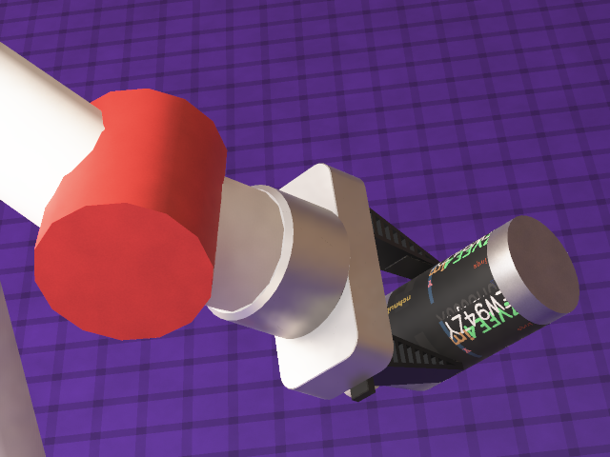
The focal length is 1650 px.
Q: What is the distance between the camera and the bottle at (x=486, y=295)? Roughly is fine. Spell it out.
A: Nine hundred one millimetres.
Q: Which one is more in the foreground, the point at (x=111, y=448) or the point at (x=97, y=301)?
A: The point at (x=97, y=301).
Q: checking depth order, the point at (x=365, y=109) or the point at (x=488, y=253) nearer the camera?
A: The point at (x=488, y=253).
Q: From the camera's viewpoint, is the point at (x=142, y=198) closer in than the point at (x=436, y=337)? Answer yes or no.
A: Yes.
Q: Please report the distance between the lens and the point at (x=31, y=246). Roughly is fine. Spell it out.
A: One thousand six hundred forty-six millimetres.
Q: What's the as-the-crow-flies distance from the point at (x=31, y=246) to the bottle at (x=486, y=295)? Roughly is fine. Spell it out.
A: Eight hundred thirty-three millimetres.
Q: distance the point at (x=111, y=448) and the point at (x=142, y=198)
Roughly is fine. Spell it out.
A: Six hundred ninety-four millimetres.
